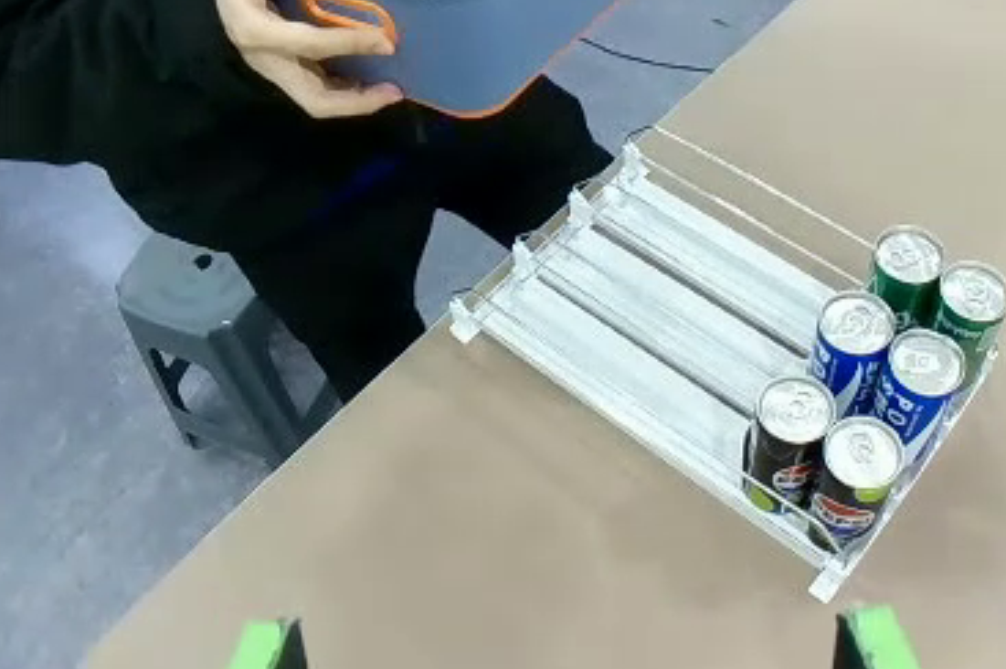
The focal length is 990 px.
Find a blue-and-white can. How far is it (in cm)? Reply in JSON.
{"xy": [853, 338], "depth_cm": 62.7}
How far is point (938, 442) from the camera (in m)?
0.72
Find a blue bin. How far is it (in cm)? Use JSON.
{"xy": [470, 45], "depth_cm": 56.4}
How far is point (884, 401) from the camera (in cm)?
63.7
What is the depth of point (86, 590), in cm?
162.4
